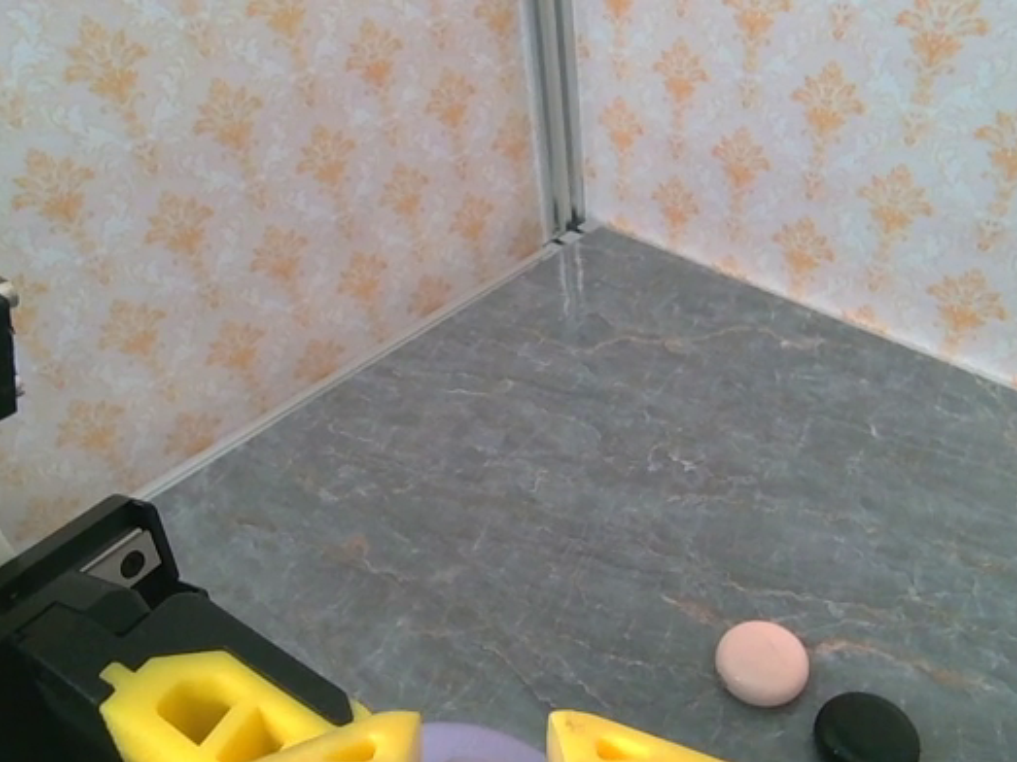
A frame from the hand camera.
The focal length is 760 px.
**Question:** How much jaw opening does the pink disc at x=761, y=656 require? No need to be exact.
**Answer:** It's about 2 inches across.

**Question:** Can you tell how far the pink disc at x=761, y=656 is from the camera? No need to be exact.
**Answer:** 17 inches.

**Question:** Could you estimate how far the black disc at x=864, y=737 is from the camera? No need to be exact.
**Answer:** Close to 15 inches.

